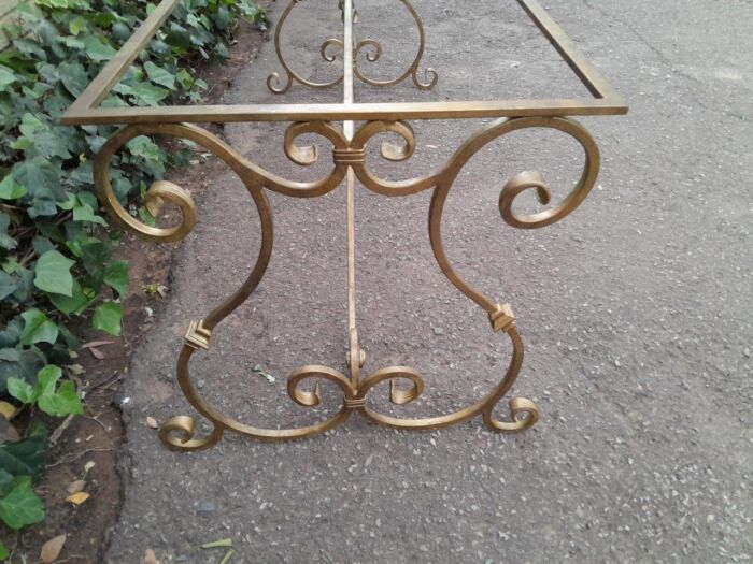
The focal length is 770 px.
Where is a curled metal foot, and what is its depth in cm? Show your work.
Pixel: (185, 434)
Opposite edges: (159, 431), (222, 437)
Apparent size = sqrt((222 - 159)^2 + (437 - 431)^2) = 63 px
Actual size ≈ 11.3 cm
Depth = focal length * actual size / apparent size = 770 * 11.3 / 63 = 138.1 cm
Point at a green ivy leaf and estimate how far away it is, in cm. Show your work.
Pixel: (47, 393)
Opposite edges: (8, 380), (83, 407)
Apparent size = sqrt((83 - 8)^2 + (407 - 380)^2) = 80 px
Actual size ≈ 13.5 cm
Depth = focal length * actual size / apparent size = 770 * 13.5 / 80 = 129.9 cm
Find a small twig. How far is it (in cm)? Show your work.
Pixel: (77, 456)
Opposite edges: (47, 466), (113, 448)
Apparent size = sqrt((113 - 47)^2 + (466 - 448)^2) = 68 px
Actual size ≈ 12.3 cm
Depth = focal length * actual size / apparent size = 770 * 12.3 / 68 = 139.3 cm
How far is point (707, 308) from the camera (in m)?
1.705
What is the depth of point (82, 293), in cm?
148.9
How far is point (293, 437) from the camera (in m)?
1.417
